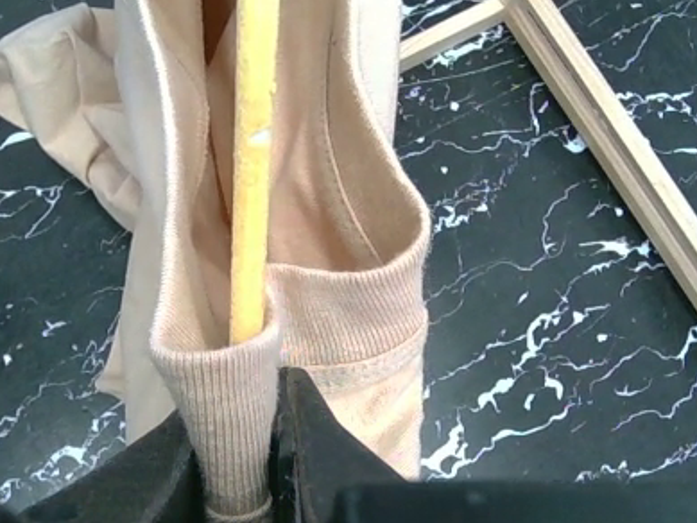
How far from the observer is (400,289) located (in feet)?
0.49

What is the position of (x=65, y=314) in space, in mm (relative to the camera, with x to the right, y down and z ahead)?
(-183, 34, 441)

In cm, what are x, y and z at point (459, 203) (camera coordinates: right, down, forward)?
(7.5, -3.9, 49.5)

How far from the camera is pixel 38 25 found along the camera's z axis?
0.43 m

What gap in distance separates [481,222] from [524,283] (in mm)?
51

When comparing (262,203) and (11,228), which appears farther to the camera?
(11,228)

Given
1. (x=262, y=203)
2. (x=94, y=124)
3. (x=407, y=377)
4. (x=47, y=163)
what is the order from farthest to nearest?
(x=47, y=163), (x=94, y=124), (x=407, y=377), (x=262, y=203)

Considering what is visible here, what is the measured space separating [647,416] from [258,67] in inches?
17.82

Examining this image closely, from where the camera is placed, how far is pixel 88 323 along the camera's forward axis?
0.44m

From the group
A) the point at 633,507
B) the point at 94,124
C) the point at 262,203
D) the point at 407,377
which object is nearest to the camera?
the point at 633,507

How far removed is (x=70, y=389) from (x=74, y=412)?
0.59 inches

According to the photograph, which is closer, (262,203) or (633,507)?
(633,507)

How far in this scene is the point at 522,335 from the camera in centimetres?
47.9

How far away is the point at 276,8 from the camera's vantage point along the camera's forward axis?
0.10 metres

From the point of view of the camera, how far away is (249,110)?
0.10 meters

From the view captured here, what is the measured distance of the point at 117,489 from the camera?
0.266 ft

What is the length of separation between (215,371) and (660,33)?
1.801ft

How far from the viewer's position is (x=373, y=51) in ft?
0.53

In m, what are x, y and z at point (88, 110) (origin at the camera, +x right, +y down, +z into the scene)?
(-0.163, -0.095, 0.433)

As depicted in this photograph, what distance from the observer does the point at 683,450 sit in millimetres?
476

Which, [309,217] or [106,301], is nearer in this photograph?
[309,217]

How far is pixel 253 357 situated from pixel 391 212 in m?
0.06

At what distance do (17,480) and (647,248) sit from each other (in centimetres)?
44.6
